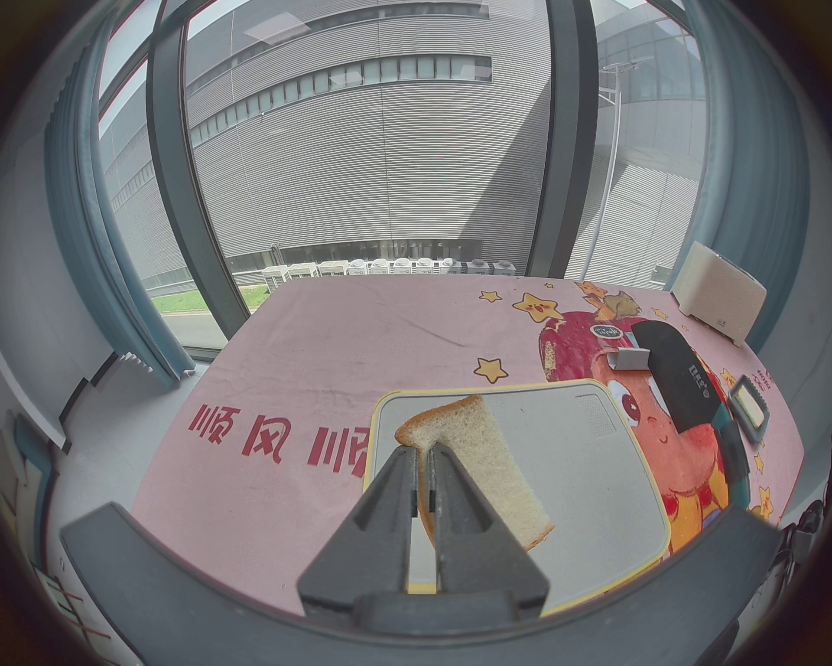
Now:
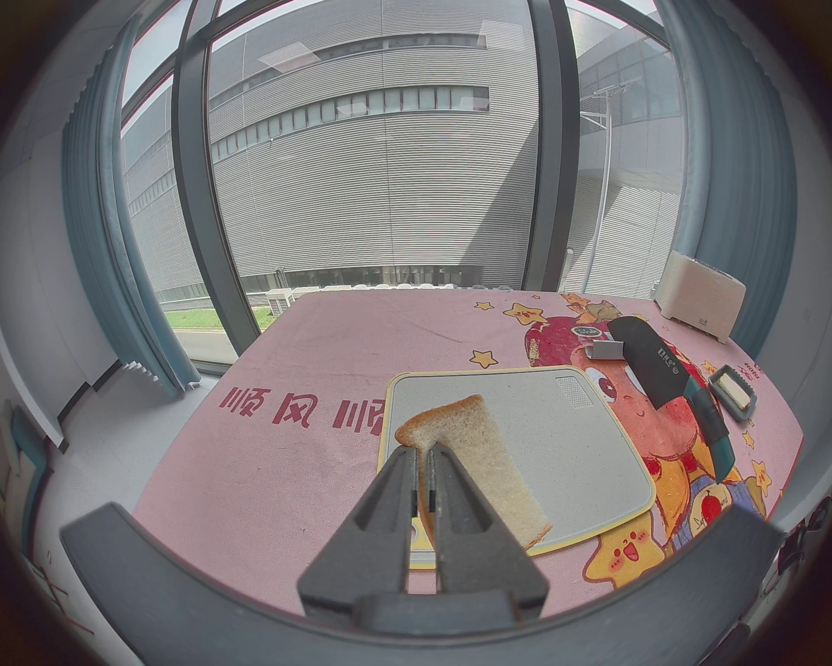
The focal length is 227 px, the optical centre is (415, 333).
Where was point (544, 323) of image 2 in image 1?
[559, 320]
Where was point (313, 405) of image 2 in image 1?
[286, 433]
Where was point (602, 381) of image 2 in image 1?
[625, 399]
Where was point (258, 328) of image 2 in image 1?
[249, 311]
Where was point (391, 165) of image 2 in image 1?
[384, 133]
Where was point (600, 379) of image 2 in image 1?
[624, 395]
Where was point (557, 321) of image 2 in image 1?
[574, 317]
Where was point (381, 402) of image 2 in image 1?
[365, 431]
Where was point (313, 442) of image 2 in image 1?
[287, 482]
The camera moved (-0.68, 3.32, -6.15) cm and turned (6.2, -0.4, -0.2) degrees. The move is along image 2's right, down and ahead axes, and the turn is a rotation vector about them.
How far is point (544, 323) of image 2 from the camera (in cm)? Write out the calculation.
Same point in image 1: (559, 320)
Lens distortion: too large to triangulate
Estimated depth ≈ 37.7 cm
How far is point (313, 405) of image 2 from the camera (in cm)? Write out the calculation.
Same point in image 1: (286, 433)
Lens distortion: too large to triangulate
Estimated depth ≈ 24.2 cm
